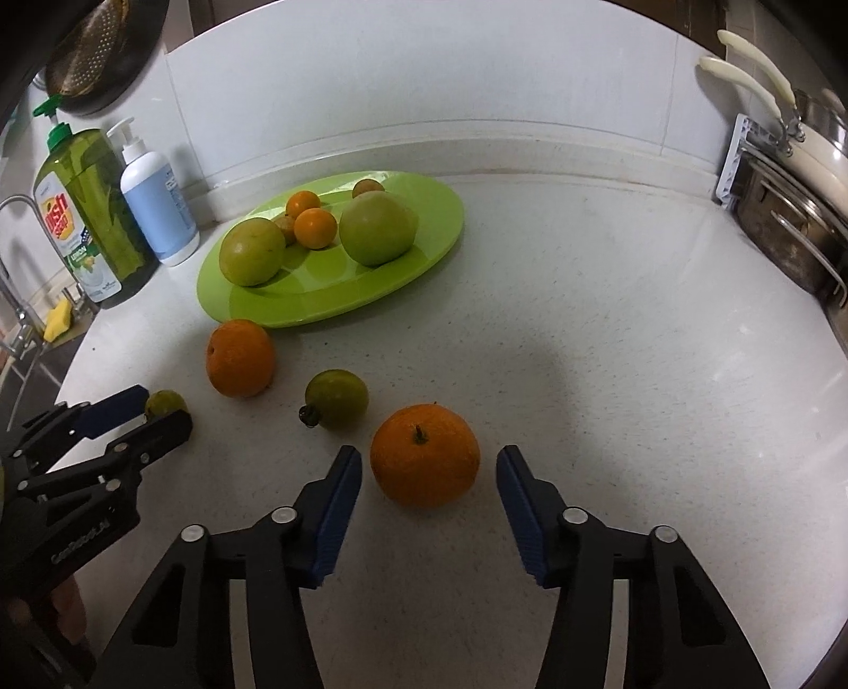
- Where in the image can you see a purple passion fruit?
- The camera can't see the purple passion fruit from here.
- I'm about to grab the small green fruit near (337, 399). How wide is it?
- 24 mm
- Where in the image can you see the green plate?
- (424, 249)
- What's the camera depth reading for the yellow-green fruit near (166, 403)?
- 137 mm
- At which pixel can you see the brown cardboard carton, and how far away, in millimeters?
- This image doesn't seem to have a brown cardboard carton in it.
